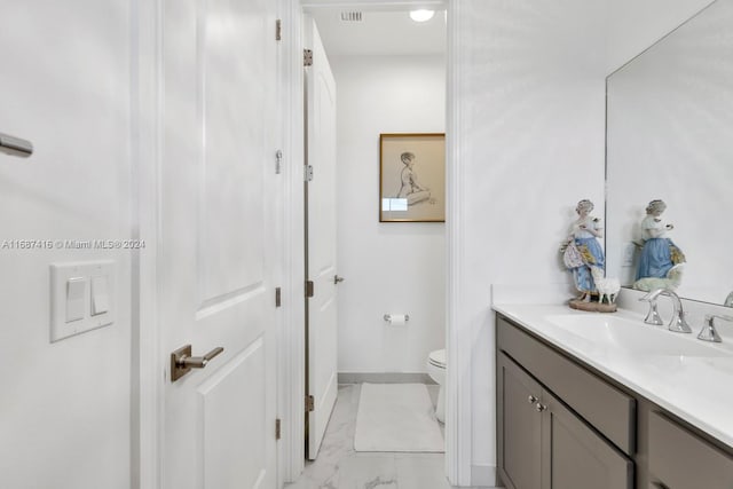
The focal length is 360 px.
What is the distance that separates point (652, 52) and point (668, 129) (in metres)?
0.35

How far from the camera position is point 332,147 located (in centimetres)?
233

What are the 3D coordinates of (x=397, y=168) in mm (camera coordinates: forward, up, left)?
(2873, 608, -253)

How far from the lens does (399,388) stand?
9.06 ft

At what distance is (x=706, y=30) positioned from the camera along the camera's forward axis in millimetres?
1241

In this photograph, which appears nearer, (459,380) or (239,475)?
(239,475)

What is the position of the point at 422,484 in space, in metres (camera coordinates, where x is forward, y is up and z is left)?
(1.69, -1.14, -0.26)

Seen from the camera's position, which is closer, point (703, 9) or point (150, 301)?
point (150, 301)

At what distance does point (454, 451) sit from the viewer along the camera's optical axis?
1692mm

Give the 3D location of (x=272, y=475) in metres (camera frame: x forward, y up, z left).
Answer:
(1.50, -0.97, 0.40)

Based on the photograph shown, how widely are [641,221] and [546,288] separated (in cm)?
47

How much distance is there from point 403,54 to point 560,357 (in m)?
2.57

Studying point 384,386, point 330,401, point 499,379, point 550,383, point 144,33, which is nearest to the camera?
point 144,33

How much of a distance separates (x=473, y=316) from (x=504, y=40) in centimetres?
133

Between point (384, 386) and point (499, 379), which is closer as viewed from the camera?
point (499, 379)

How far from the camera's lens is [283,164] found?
5.40 feet

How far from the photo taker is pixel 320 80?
6.44ft

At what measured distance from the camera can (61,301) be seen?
533 millimetres

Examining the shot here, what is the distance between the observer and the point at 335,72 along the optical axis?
2885 mm

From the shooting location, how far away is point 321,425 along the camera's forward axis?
6.55 feet

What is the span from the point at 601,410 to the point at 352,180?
2306 mm

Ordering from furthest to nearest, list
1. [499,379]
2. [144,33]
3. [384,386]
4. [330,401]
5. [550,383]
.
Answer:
[384,386] → [330,401] → [499,379] → [550,383] → [144,33]

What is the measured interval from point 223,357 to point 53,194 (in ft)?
2.21
